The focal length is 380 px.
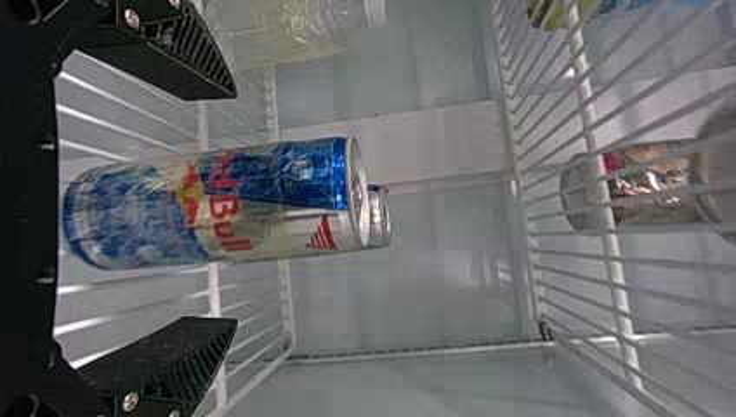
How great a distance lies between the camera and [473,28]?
46.4 cm

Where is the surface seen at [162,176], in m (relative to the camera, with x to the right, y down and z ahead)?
(-0.092, -0.013, 0.163)

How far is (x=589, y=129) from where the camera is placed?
0.247 meters

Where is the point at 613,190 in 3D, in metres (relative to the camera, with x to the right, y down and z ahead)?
(0.164, -0.011, 0.256)

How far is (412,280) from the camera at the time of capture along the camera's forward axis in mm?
452

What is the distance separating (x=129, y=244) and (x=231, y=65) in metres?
0.230

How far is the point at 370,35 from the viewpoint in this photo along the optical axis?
0.479 m

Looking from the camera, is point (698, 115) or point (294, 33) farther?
point (698, 115)

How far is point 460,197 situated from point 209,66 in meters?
0.352

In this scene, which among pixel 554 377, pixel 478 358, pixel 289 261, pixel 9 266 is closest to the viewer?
pixel 9 266

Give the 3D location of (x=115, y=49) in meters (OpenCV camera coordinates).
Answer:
(-0.083, -0.051, 0.120)

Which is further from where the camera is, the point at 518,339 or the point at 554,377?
the point at 518,339

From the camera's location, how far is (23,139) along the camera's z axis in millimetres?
75

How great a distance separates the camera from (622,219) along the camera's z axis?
26.4 centimetres

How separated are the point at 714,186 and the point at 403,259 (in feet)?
1.079

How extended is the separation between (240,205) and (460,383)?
0.251m

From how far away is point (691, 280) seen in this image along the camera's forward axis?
41.9 centimetres

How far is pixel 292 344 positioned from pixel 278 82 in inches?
12.84

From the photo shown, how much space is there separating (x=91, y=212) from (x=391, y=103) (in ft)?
1.208

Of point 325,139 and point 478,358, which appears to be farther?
point 478,358

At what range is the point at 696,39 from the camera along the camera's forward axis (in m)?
0.438

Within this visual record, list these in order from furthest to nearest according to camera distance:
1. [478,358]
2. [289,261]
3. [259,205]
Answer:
[289,261]
[478,358]
[259,205]

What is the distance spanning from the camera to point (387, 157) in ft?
1.479
